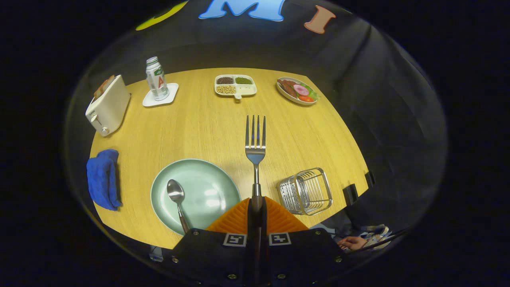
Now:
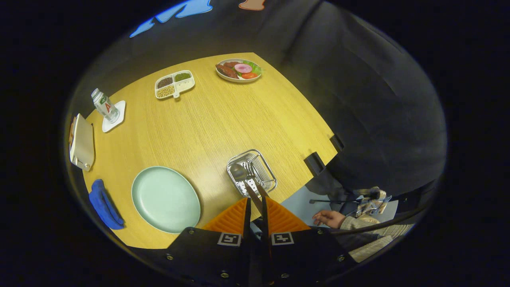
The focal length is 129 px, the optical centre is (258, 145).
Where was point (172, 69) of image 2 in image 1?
[234, 70]
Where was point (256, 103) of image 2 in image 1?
[311, 127]
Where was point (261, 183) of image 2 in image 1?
[305, 204]
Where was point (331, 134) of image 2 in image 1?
[366, 170]
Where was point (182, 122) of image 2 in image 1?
[240, 125]
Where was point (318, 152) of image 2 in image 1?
[356, 184]
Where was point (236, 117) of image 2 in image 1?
[294, 135]
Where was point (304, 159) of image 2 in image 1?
[343, 189]
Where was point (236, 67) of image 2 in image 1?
[295, 87]
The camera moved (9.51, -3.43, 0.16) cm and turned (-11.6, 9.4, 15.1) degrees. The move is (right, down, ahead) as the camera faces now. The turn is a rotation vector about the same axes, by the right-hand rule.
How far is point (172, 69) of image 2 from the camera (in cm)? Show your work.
Match in image 1: (234, 70)
Lens distortion: too large to triangulate
Depth: about 38.7 cm
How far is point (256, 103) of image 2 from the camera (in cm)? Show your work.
Match in image 1: (311, 127)
Lens distortion: too large to triangulate
Depth: about 44.4 cm
